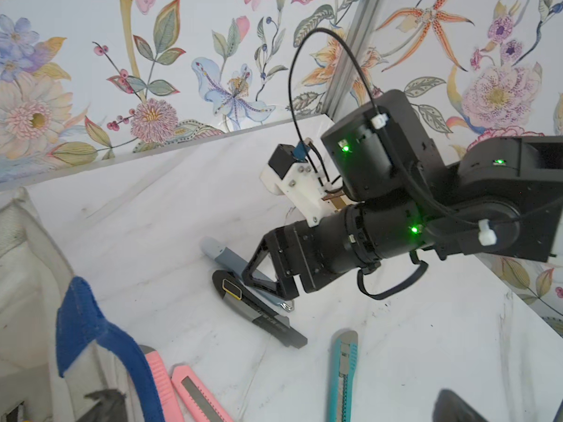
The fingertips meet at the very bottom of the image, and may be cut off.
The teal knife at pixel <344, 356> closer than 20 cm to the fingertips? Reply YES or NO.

NO

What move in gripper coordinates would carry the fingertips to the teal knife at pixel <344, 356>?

right 84 mm; down 247 mm; forward 247 mm

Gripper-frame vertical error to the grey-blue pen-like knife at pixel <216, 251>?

down 154 mm

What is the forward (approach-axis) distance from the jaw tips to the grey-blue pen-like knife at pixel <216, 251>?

353 mm

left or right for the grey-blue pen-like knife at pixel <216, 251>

left

